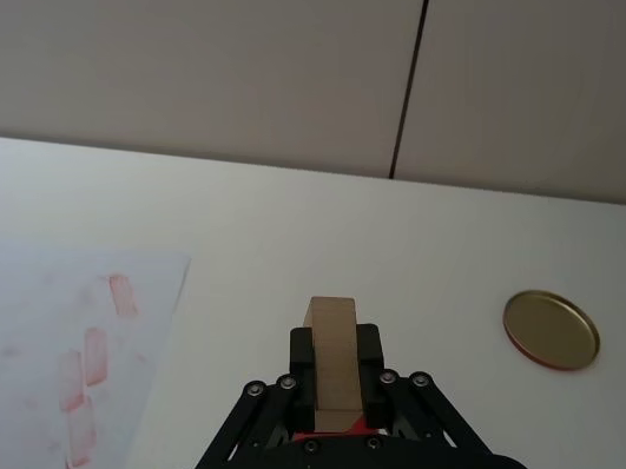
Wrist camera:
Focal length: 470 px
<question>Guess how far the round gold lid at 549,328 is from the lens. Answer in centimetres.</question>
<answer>35.6 cm.</answer>
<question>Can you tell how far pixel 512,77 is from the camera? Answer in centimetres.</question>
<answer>40.8 cm.</answer>
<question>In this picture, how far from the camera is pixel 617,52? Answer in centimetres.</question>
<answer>38.5 cm.</answer>
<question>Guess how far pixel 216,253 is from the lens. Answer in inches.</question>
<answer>15.6 in.</answer>
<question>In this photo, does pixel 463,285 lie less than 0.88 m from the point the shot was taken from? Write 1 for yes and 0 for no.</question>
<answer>1</answer>
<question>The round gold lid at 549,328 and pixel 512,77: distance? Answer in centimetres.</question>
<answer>22.2 cm.</answer>
